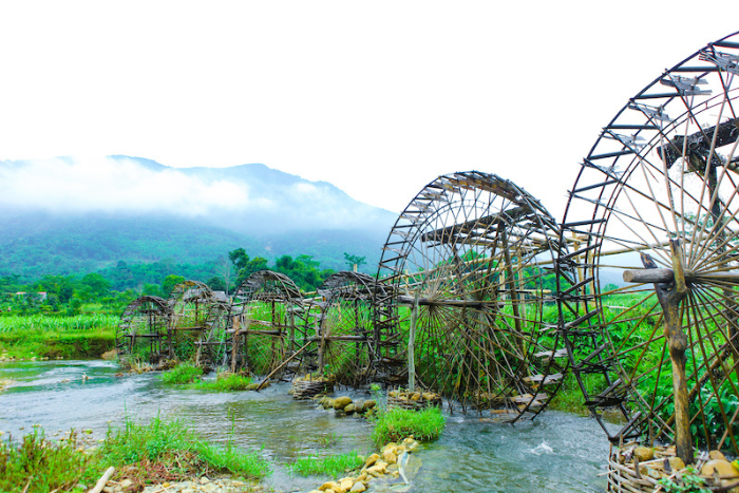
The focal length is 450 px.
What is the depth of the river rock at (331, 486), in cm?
673.8
